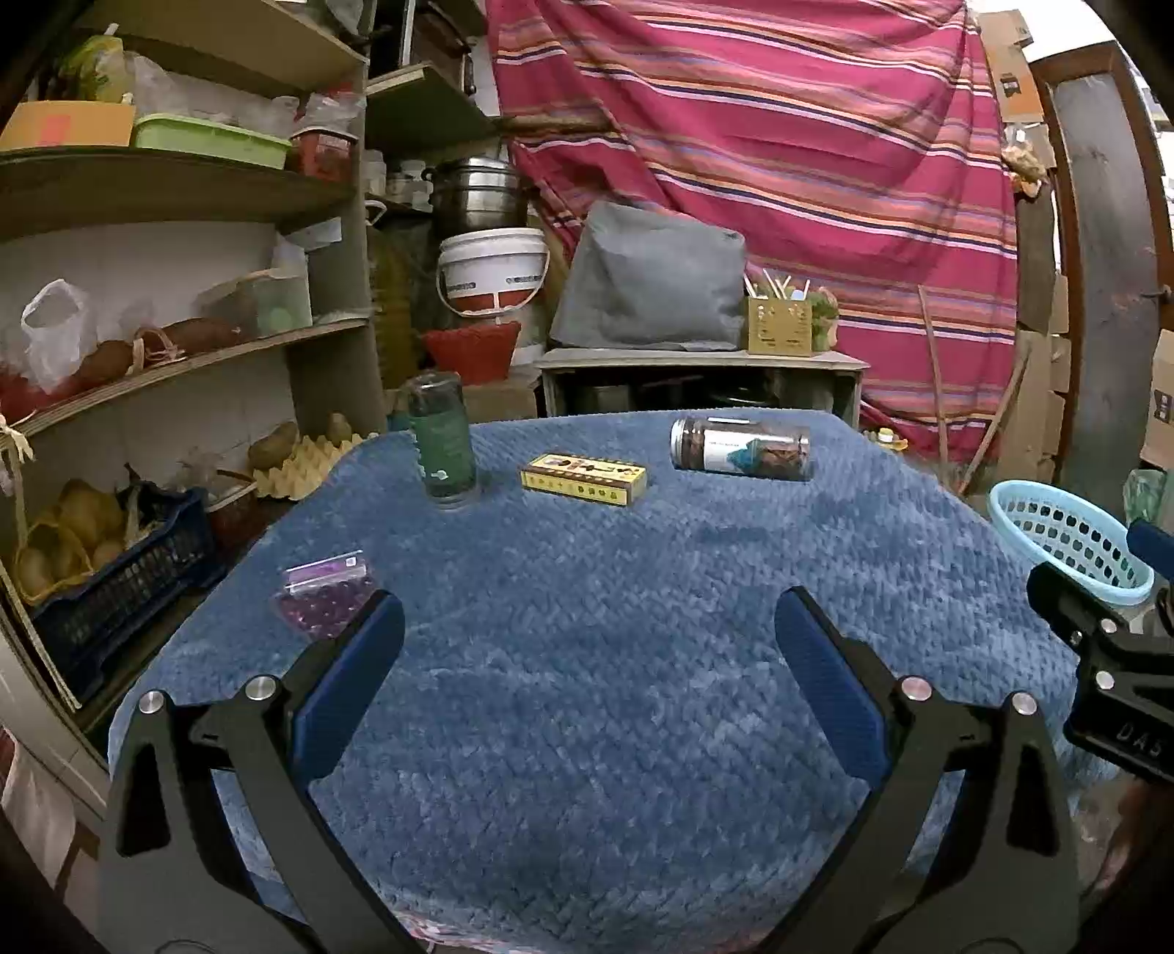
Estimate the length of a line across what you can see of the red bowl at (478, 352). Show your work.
Actual span ≈ 18.1 cm
Edge pixels: (434, 361), (514, 346)
Span in the image = √((514 − 434)² + (361 − 346)²) = 81 px
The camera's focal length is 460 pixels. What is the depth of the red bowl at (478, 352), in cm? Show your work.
Distance from the camera = focal length × actual span ÷ span in the image = 460 × 18.1 ÷ 81 = 102.8 cm
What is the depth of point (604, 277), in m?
1.042
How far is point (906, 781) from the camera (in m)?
0.042
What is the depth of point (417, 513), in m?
0.425
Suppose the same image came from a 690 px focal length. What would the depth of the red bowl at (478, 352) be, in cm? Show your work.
Distance from the camera = focal length × actual span ÷ span in the image = 690 × 18.1 ÷ 81 = 154.2 cm
